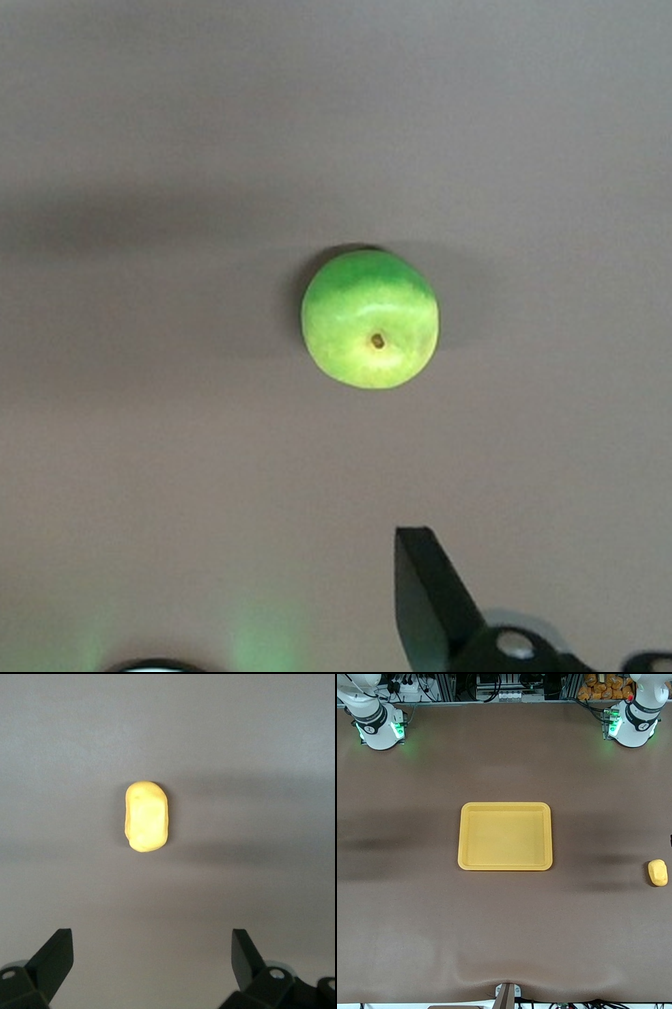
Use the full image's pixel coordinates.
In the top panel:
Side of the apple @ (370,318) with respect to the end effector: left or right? Right, I think.
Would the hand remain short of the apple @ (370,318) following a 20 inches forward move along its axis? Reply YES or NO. NO
